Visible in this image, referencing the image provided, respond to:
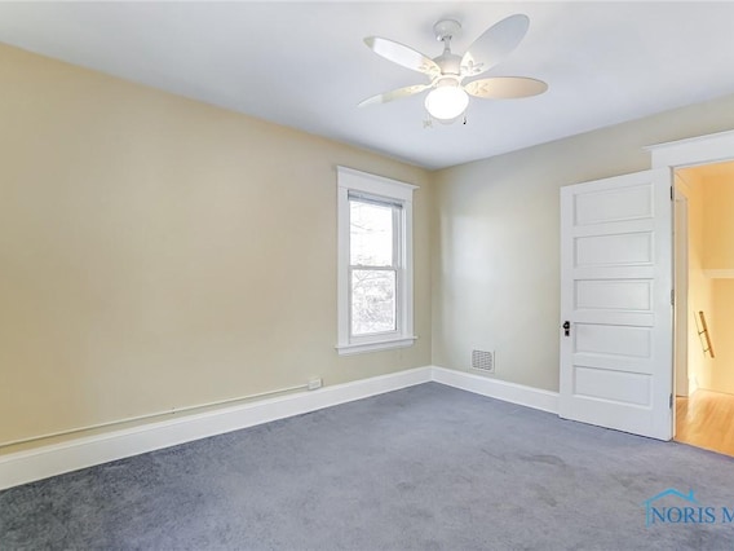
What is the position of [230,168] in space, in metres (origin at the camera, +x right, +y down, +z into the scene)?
(-1.16, -0.90, 3.33)

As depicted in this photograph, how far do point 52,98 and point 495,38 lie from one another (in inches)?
108

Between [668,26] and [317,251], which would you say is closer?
[668,26]

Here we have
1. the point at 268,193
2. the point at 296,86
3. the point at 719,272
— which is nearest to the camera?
the point at 296,86

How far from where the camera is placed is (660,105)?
3.13m

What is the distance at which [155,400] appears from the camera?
292cm

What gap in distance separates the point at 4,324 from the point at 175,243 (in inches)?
43.4

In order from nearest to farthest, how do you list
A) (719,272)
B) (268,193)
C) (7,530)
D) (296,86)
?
1. (7,530)
2. (296,86)
3. (268,193)
4. (719,272)

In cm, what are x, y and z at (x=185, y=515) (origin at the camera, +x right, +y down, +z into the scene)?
(-97, 127, 209)

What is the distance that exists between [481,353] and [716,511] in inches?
96.7

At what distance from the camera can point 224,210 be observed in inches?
129

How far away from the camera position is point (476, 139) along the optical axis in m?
3.89

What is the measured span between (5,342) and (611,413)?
448 cm

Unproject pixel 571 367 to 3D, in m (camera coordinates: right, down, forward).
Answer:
(1.90, 0.86, 3.62)

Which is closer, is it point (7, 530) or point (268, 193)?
point (7, 530)

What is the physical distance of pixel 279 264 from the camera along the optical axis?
3629 mm

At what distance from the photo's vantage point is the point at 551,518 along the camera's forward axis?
208 centimetres

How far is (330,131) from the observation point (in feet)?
12.3

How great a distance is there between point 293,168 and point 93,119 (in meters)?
1.57

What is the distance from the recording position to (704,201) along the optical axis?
4956 millimetres

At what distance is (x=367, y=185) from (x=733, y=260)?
459cm

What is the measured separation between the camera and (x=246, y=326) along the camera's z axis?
11.1 ft
